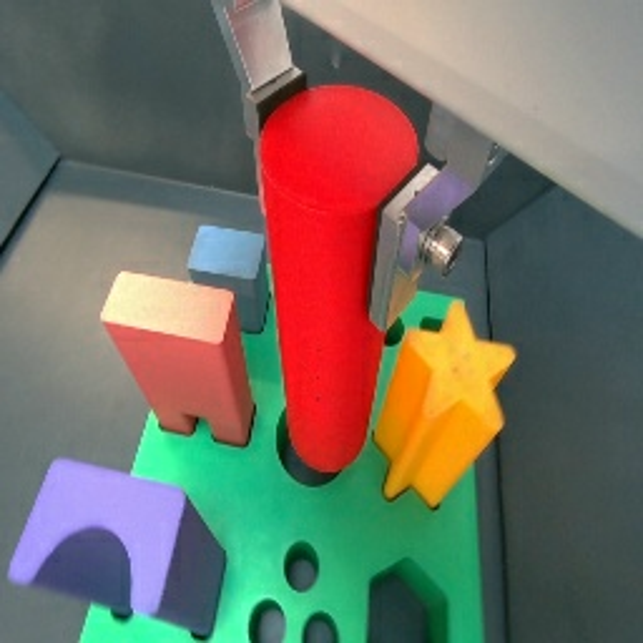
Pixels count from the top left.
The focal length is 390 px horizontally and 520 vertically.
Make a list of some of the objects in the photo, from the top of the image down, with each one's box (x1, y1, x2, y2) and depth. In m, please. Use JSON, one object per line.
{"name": "blue block", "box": [188, 226, 269, 332], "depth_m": 0.274}
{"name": "red rectangular block", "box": [100, 271, 254, 445], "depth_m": 0.194}
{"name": "yellow star block", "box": [374, 301, 515, 507], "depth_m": 0.177}
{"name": "green board with holes", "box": [80, 311, 482, 643], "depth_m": 0.272}
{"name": "purple arch block", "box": [8, 460, 226, 635], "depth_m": 0.175}

